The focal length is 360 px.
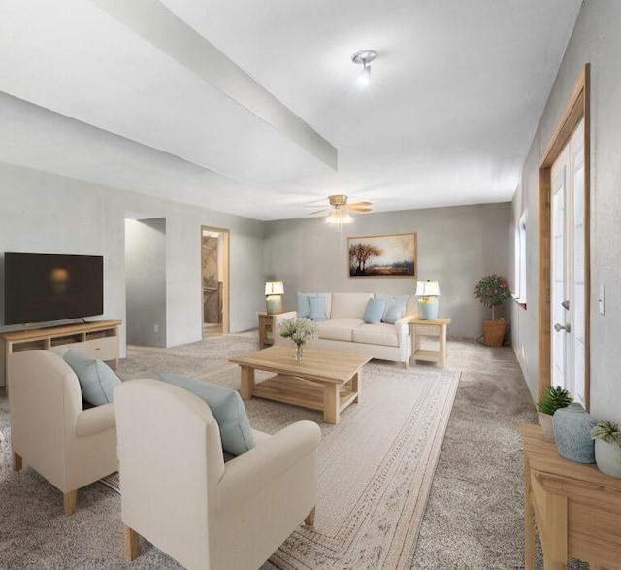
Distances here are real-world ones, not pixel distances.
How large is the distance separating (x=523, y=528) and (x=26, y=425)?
2.72 metres

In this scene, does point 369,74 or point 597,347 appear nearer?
point 597,347

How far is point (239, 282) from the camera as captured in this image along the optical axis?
7.77 m

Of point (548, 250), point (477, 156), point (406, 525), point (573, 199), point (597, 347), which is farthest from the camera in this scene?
point (477, 156)

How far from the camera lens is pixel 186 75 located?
1.95 m

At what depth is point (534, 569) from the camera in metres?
1.43

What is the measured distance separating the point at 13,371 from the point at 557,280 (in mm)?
3641

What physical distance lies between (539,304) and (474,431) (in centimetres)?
114

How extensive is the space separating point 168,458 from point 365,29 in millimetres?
2159

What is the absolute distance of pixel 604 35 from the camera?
136cm

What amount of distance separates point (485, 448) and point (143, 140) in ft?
11.2

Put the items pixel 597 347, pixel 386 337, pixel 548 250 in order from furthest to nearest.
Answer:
1. pixel 386 337
2. pixel 548 250
3. pixel 597 347

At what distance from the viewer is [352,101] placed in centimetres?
263

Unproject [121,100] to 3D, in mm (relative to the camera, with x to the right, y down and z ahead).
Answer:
(-1151, -1124, 2197)

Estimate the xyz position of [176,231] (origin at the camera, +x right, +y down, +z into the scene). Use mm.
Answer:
(-2296, -912, 6156)

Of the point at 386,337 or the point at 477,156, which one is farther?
the point at 386,337

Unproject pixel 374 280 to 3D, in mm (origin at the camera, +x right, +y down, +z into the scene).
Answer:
(1319, -101, 7477)

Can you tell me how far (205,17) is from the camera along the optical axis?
1.74 metres

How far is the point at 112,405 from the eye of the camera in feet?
6.57

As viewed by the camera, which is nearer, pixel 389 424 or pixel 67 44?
pixel 67 44

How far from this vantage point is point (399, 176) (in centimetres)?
466

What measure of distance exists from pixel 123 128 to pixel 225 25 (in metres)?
1.23

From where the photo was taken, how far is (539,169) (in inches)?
112
